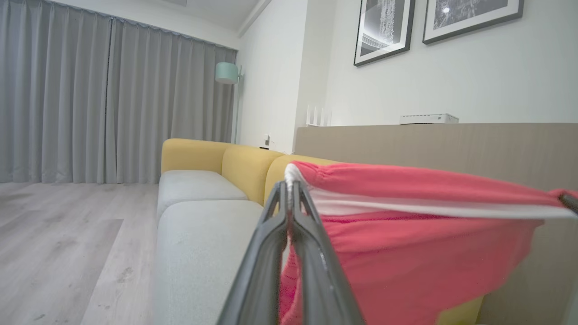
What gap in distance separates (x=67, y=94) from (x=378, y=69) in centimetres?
326.7

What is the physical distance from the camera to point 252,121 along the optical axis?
102.33 inches

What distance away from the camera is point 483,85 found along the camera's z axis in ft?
3.015

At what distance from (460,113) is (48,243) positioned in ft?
7.732

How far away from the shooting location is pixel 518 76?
0.817 metres

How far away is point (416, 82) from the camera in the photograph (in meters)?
1.184

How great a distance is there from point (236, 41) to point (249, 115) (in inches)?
53.71

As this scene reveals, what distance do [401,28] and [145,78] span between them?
2919 millimetres

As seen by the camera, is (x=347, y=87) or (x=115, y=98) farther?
(x=115, y=98)

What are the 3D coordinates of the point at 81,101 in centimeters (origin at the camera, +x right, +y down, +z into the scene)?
(-241.5, -82.5, 246.2)

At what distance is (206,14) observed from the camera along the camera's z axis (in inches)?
110.89

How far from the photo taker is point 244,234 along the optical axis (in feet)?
2.867

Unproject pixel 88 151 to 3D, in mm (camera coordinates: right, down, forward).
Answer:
(-2410, -252, 2557)

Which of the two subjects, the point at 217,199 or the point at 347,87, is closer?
the point at 217,199

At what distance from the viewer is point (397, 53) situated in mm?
1270

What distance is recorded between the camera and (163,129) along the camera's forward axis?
294.5cm

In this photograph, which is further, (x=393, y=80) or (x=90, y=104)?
(x=90, y=104)

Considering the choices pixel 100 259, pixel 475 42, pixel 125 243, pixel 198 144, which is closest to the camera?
pixel 475 42

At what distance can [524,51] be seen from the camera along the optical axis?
801mm

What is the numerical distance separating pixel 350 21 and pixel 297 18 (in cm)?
43.5

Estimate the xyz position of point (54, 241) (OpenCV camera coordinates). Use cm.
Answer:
(-143.9, 42.3, 127.4)

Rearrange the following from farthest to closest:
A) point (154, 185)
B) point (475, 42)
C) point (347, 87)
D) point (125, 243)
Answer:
point (154, 185)
point (347, 87)
point (125, 243)
point (475, 42)

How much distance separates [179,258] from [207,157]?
1876 millimetres
